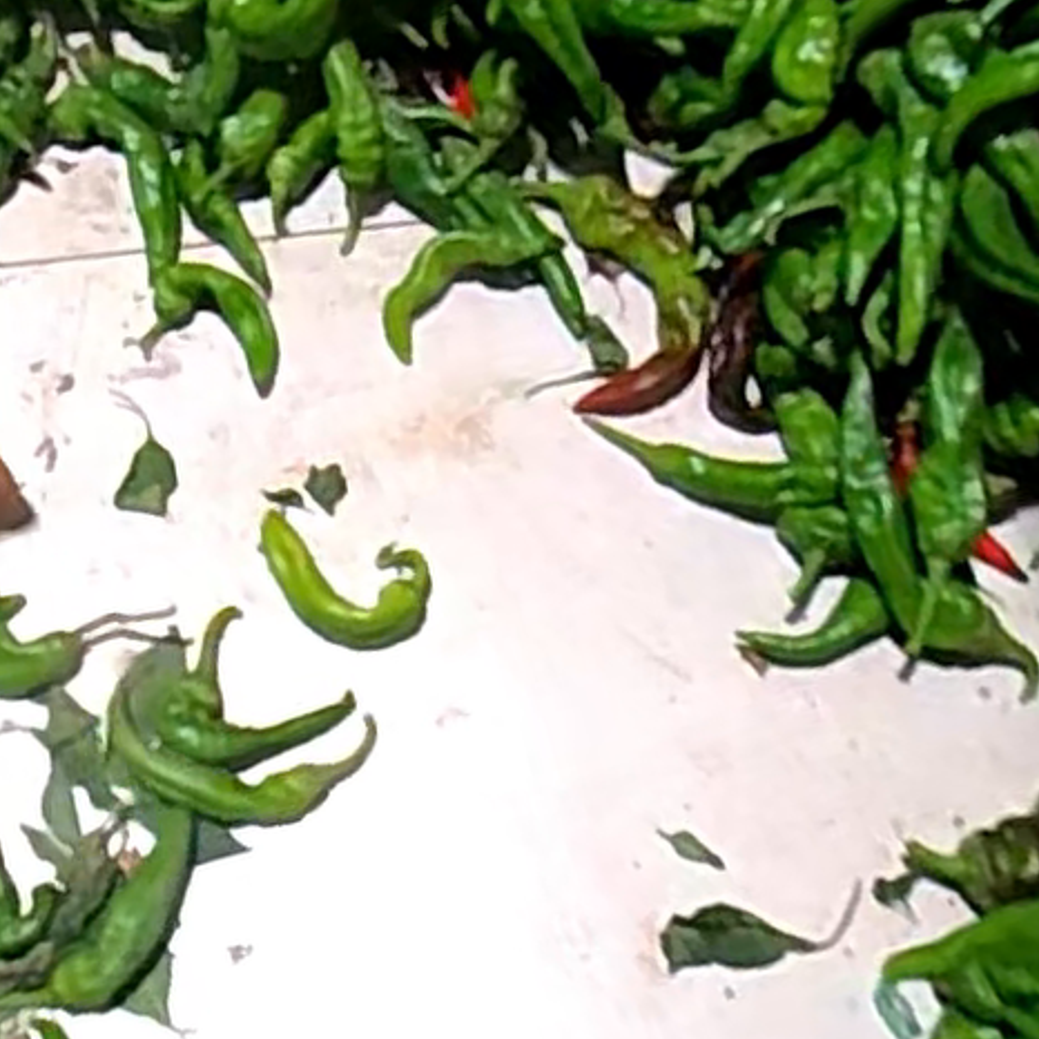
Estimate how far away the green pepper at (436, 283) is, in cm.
59.4
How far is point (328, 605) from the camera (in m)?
0.531
